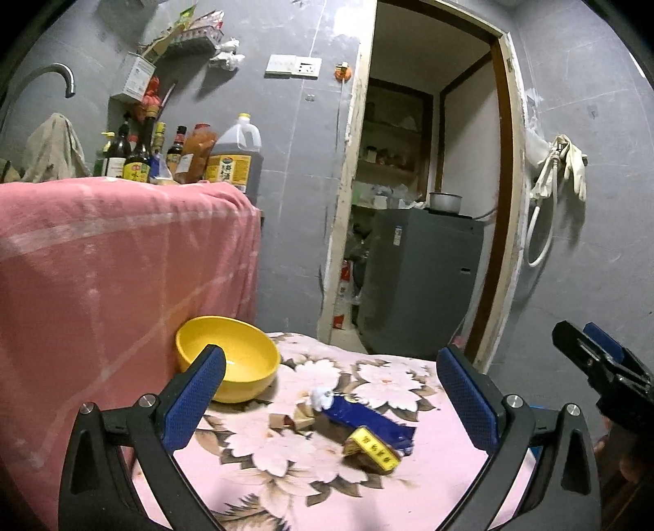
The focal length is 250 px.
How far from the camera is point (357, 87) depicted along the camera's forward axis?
0.64 m

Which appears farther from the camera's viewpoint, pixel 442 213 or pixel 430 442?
pixel 442 213

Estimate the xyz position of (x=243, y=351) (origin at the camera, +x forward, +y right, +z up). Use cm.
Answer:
(35.6, -13.0, -11.6)

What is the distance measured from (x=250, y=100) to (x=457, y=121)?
1.60 meters

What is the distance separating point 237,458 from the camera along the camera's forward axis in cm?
18.7

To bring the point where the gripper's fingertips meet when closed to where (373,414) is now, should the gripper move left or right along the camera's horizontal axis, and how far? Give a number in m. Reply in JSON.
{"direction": "right", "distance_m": 0.051}

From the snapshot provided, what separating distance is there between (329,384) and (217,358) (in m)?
0.27

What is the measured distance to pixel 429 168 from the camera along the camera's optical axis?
185.1 cm

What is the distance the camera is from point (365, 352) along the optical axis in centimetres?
145.4

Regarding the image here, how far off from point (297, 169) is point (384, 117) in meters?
1.66

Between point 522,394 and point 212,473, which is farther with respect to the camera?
point 522,394

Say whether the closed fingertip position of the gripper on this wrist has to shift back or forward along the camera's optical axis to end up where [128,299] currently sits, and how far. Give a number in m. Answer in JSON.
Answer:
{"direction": "forward", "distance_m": 0.020}

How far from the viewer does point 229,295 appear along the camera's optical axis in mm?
442

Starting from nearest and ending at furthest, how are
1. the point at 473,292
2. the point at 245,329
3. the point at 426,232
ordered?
the point at 245,329
the point at 426,232
the point at 473,292

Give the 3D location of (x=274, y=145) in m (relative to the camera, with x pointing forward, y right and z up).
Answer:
(0.660, -0.160, 0.385)

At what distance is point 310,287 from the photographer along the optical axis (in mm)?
765

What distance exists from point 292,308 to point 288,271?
119 millimetres

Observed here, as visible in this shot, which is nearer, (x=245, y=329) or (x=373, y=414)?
(x=373, y=414)

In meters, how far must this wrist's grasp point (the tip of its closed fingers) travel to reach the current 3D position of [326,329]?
0.69

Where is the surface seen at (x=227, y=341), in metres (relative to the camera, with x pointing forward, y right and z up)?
(0.353, -0.154, -0.102)

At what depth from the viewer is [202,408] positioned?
7.8cm

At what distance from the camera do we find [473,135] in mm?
1271

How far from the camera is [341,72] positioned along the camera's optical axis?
60.4cm

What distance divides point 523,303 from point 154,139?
147.9 cm

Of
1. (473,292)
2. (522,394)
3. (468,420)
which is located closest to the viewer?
(468,420)

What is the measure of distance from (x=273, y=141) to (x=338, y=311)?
4.167 feet

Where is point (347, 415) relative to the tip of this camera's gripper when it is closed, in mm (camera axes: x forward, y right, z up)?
(109, 20, -116)
